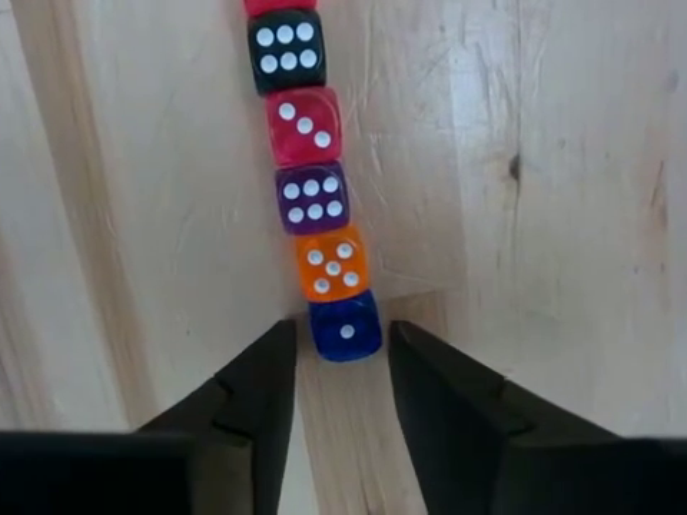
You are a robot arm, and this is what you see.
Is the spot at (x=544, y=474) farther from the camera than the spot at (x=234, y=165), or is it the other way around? The spot at (x=234, y=165) sits farther back.
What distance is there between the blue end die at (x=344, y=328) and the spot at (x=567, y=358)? I'd say 2.3 inches.
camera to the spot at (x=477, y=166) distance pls 4.2 inches from the camera.
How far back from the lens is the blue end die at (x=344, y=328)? The camera is 3.8 inches from the blue end die at (x=344, y=328).
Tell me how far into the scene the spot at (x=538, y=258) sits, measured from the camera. Its depth is about 4.4 inches.
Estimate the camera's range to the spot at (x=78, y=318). That's 4.1 inches.
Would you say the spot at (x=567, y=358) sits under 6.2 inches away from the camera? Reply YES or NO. YES
